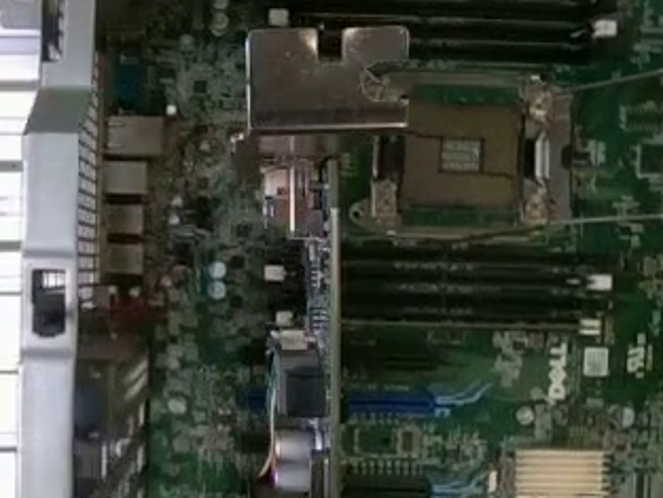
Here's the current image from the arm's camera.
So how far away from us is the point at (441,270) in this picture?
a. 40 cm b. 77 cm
a
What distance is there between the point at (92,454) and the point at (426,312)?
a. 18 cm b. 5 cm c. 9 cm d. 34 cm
a
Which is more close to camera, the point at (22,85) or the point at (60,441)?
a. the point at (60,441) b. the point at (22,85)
a
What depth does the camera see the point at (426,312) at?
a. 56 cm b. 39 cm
b
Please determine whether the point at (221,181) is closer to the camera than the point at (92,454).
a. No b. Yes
a
